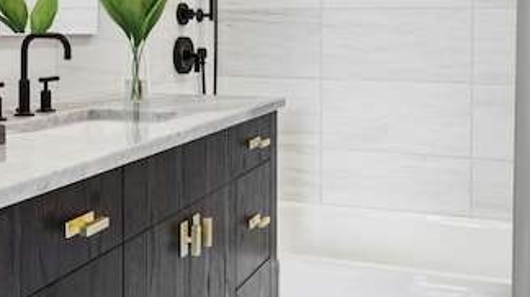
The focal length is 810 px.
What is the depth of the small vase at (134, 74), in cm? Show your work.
Edge pixels: (139, 44), (134, 105)
Physical size ≈ 20.7 cm
Size in pixels = √((139 − 134)² + (105 − 44)²) = 61 px
Distance from the camera = focal length × physical size ÷ size in pixels = 810 × 20.7 ÷ 61 = 274.9 cm
